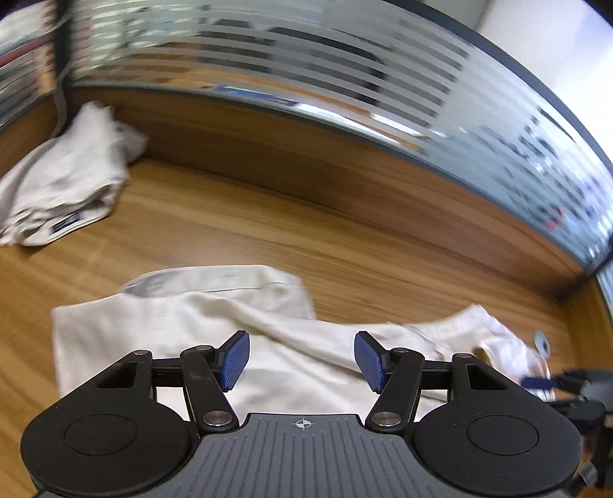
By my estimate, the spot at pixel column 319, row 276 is 38.1 cm from the camera.
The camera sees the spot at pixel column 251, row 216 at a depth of 41.3 cm.
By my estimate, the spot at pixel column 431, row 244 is 47.2 cm from the camera.
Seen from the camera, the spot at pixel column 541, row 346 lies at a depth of 41.8 cm.
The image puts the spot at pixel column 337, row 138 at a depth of 37.0 cm.
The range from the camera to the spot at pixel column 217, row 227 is 38.5 cm.
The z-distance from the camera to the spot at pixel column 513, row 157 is 32.2 cm.
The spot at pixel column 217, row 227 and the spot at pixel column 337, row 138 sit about 20.8 cm from each other.
